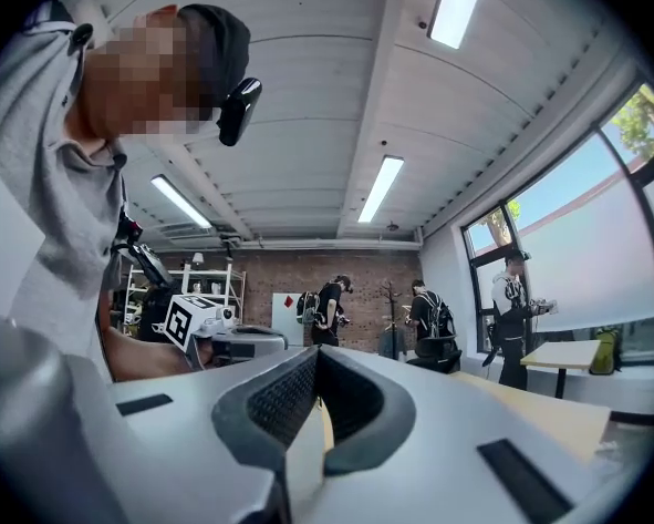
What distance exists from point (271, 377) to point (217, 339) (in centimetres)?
19.7

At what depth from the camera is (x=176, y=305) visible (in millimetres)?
201

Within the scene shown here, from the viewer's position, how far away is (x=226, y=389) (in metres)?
0.05

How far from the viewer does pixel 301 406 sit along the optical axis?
0.08 m

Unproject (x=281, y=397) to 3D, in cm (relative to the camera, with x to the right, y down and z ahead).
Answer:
(-2.2, 6.8, 6.9)

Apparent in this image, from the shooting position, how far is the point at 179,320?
0.20 m

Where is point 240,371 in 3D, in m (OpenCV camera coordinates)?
(-0.042, 0.054, 0.068)

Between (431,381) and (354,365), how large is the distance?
3.9cm

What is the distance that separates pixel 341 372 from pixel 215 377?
65 millimetres

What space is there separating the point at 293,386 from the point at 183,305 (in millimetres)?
236

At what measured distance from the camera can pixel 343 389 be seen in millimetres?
81

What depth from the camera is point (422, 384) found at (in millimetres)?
59

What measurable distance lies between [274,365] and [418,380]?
0.07 m

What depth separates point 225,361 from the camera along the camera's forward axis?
0.666 ft

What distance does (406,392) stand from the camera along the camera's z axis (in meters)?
0.06

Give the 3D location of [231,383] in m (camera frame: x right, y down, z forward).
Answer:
(-0.041, 0.053, 0.057)

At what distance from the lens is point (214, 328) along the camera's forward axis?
217 mm
